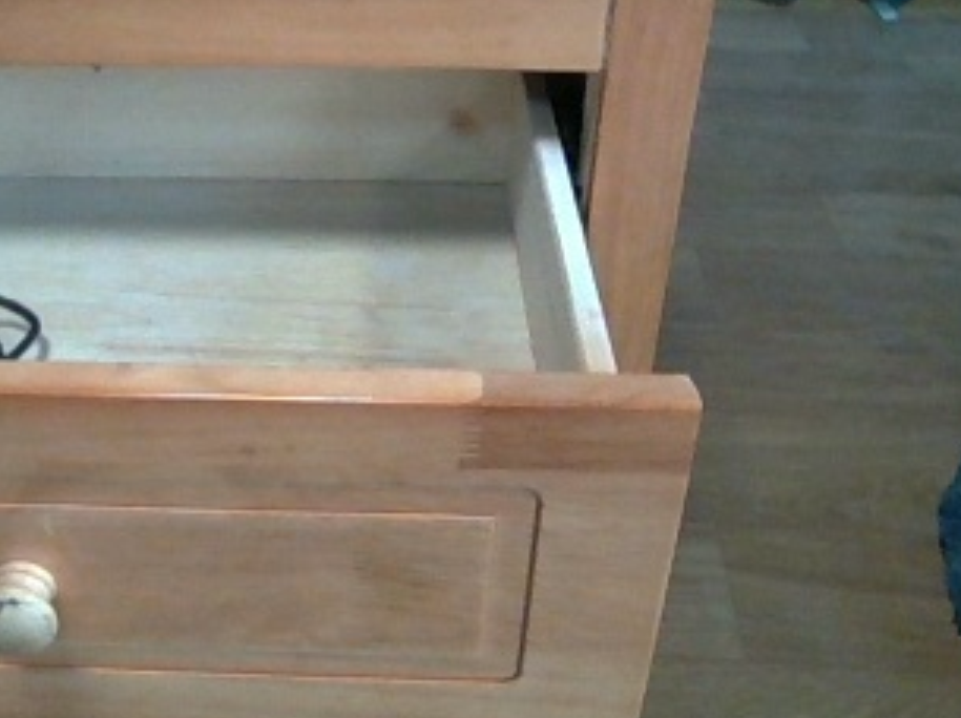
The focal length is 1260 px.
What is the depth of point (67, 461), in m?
0.336
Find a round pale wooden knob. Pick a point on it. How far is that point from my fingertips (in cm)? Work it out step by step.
Where the fingertips would meet: at (397, 482), depth ~ 10.0 cm
Round pale wooden knob: at (17, 609), depth ~ 34.3 cm
Ahead = object depth - fingertip depth = 34.3 - 10.0 = 24.3 cm
Right of the fingertips ~ -8.5 cm
Down from the fingertips ~ 8.9 cm
Distance = sqrt(ahead**2 + right**2 + down**2) = sqrt(24.3**2 + (-8.5)**2 + 8.9**2) = 27.2 cm
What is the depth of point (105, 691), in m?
0.387
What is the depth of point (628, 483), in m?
0.329
